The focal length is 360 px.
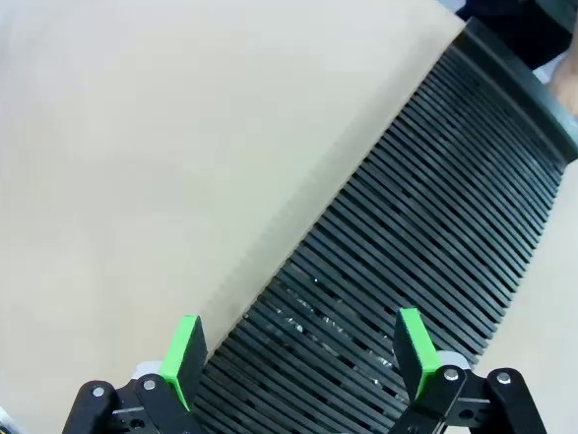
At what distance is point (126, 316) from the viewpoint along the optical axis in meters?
0.231

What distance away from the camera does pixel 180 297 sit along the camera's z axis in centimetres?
23.9

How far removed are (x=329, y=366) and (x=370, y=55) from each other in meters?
0.262

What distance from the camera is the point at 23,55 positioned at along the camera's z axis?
0.835 feet

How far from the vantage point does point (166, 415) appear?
82 mm

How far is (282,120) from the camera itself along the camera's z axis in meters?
0.273

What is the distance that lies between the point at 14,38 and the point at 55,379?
0.331 m

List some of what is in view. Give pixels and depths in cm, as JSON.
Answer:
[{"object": "rack", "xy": [421, 222], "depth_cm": 25.1}]

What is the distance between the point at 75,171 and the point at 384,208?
0.239 m

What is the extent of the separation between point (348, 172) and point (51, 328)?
0.859 feet

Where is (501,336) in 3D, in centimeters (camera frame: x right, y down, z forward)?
(18.2, 10.2, 25.6)

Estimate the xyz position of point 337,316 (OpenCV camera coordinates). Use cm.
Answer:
(3.2, 6.6, 22.9)

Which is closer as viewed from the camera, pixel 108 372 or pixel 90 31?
pixel 108 372

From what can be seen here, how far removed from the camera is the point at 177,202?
0.824 feet

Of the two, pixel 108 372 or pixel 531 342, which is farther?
pixel 531 342

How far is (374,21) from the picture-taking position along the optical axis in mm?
305

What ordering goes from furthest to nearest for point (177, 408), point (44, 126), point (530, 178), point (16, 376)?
point (530, 178)
point (44, 126)
point (16, 376)
point (177, 408)

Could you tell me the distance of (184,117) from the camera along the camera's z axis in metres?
0.264
